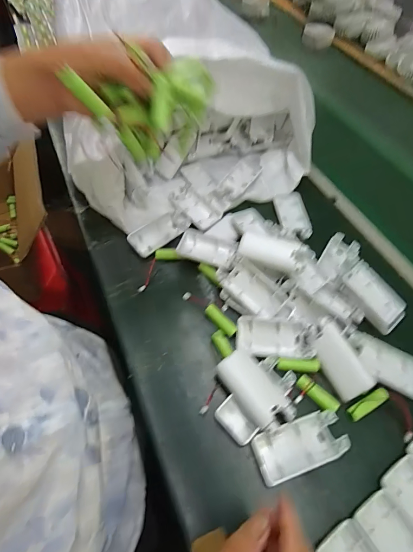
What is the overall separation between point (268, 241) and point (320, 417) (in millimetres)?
221

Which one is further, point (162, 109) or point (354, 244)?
point (354, 244)

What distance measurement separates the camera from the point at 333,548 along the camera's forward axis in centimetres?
32.4

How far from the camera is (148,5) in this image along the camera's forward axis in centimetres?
55.3

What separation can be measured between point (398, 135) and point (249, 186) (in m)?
0.458

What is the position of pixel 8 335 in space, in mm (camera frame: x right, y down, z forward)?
(-153, 45, 263)

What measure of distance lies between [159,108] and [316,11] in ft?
3.438

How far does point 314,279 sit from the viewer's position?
0.462m

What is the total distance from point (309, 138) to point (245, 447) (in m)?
0.451

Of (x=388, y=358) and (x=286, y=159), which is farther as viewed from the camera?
(x=286, y=159)

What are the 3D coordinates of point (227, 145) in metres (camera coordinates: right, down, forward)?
(0.039, -0.247, 0.607)

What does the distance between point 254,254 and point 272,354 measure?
135 mm

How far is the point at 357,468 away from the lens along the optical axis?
0.361 meters

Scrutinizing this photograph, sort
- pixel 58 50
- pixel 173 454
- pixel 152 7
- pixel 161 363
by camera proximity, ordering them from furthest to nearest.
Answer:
pixel 152 7
pixel 161 363
pixel 173 454
pixel 58 50

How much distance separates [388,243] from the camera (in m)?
0.523

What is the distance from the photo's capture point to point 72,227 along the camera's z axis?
1.259 metres

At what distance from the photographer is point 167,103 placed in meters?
0.308

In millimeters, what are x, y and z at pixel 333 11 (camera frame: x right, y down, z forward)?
(384, -799, 941)

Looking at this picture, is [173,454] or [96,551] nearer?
[96,551]

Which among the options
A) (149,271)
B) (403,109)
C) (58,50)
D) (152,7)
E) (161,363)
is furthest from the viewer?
(403,109)

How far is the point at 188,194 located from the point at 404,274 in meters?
0.356

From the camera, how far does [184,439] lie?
1.247ft

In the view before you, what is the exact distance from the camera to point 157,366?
16.50 inches
